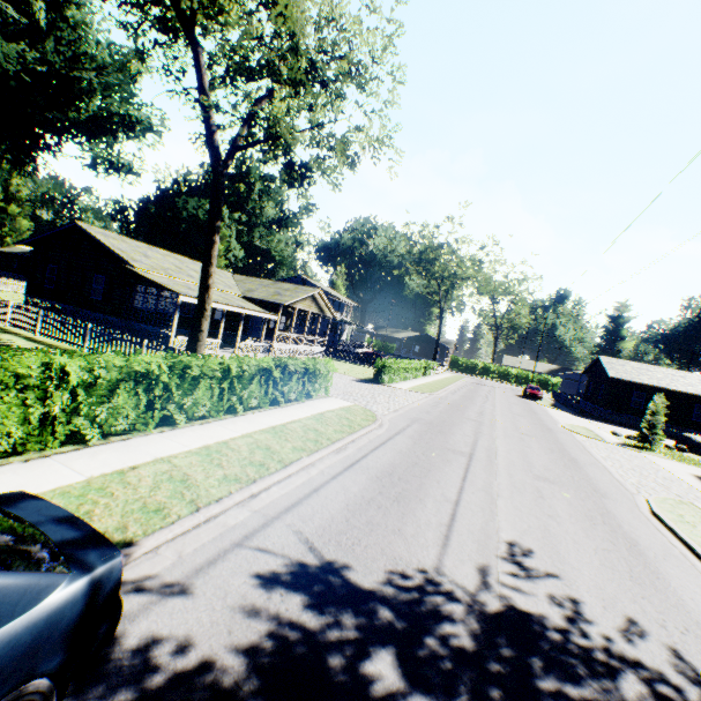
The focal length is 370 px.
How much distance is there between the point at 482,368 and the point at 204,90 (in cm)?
6843

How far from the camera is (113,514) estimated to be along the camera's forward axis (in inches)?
209

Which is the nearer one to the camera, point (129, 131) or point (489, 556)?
point (489, 556)

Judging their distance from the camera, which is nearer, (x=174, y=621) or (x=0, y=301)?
(x=174, y=621)

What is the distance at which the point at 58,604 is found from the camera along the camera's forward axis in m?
2.61

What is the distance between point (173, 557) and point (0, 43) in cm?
4607

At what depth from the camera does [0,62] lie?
30.9m

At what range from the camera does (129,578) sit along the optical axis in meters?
4.39

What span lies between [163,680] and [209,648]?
18.7 inches

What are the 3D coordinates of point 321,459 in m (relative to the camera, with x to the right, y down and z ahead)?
(-0.75, 2.82, 9.63)

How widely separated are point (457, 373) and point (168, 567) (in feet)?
222

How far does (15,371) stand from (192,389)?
394cm

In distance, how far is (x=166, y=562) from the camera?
4.76 m

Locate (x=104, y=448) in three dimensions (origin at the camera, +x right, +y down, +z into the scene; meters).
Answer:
(-4.87, 1.94, 7.33)

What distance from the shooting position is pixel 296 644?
3.95 metres

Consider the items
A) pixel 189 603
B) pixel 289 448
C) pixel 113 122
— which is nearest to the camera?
pixel 189 603

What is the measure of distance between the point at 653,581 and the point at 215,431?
9.84m

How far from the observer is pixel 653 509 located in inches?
432

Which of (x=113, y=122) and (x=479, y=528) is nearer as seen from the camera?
(x=479, y=528)

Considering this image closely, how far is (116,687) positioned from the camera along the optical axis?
3.17 meters

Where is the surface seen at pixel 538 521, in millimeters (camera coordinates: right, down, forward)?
(4349, 3946, 8565)

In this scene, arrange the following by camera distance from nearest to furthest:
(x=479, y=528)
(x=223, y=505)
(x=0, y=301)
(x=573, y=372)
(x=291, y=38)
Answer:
(x=223, y=505)
(x=479, y=528)
(x=291, y=38)
(x=0, y=301)
(x=573, y=372)

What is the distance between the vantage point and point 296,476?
824 cm
